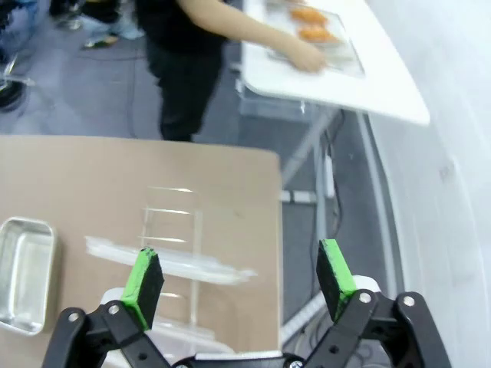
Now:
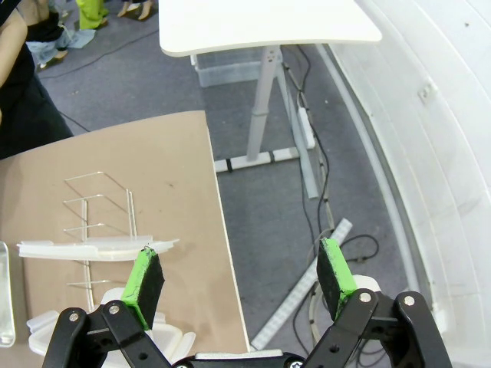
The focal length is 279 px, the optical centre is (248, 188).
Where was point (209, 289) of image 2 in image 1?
[258, 315]
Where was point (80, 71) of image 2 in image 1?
[124, 63]
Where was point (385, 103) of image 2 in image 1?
[407, 171]
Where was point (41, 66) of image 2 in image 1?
[89, 45]
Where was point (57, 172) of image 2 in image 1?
[124, 172]
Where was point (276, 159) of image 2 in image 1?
[295, 200]
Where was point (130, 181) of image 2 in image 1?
[200, 202]
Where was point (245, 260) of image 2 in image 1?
hidden
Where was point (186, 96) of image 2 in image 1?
[224, 118]
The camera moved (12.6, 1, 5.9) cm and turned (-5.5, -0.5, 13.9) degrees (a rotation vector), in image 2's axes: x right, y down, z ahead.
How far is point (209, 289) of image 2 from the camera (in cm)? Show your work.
Match in image 1: (258, 315)
Lens distortion: too large to triangulate
Estimated depth ≈ 39.4 cm
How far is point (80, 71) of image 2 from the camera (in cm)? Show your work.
Match in image 1: (124, 63)
Lens distortion: too large to triangulate
Estimated depth ≈ 180.0 cm
